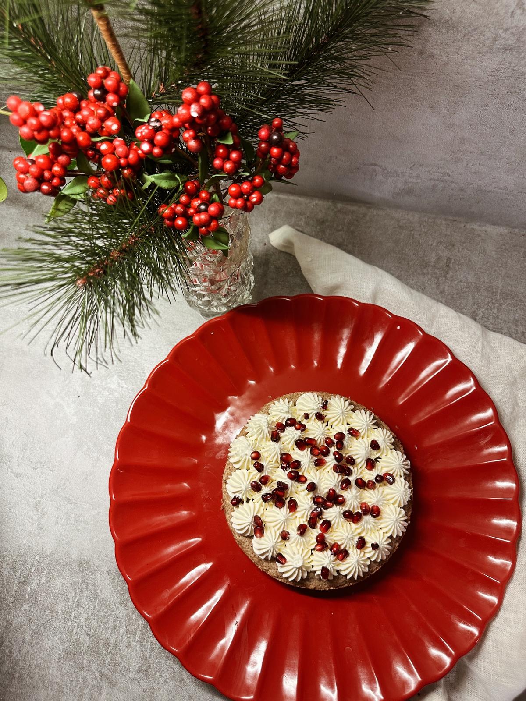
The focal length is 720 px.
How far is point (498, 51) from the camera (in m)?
0.549
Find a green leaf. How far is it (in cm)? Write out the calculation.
Position in the image: (136, 103)
Edge pixels: (131, 80), (142, 121)
Span in pixels = √((142 − 131)² + (121 − 80)²) = 42 px
True span ≈ 2.7 cm
Distance from the camera = focal length × true span ÷ span in pixels = 720 × 2.7 ÷ 42 = 46.3 cm
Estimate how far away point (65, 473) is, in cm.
68.9
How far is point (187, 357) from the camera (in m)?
0.643
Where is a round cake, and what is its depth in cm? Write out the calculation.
Position in the image: (317, 490)
Edge pixels: (283, 394), (349, 585)
Span in pixels = √((349 − 283)² + (585 − 394)²) = 202 px
True span ≈ 16.9 cm
Distance from the camera = focal length × true span ÷ span in pixels = 720 × 16.9 ÷ 202 = 60.2 cm
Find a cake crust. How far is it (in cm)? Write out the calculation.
Position in the image: (310, 575)
Edge pixels: (301, 587), (330, 392)
Span in pixels = √((330 − 301)² + (587 − 392)²) = 197 px
True span ≈ 16.4 cm
Distance from the camera = focal length × true span ÷ span in pixels = 720 × 16.4 ÷ 197 = 59.9 cm
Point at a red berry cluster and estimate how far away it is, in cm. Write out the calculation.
Position in the image: (203, 118)
Edge pixels: (189, 87), (227, 150)
Span in pixels = √((227 − 189)² + (150 − 87)²) = 74 px
True span ≈ 4.6 cm
Distance from the camera = focal length × true span ÷ span in pixels = 720 × 4.6 ÷ 74 = 44.8 cm
